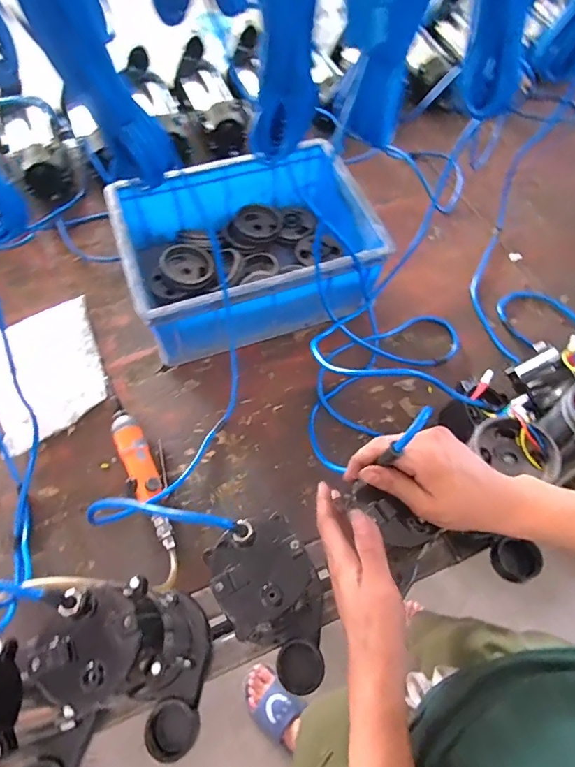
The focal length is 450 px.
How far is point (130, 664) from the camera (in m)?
0.393
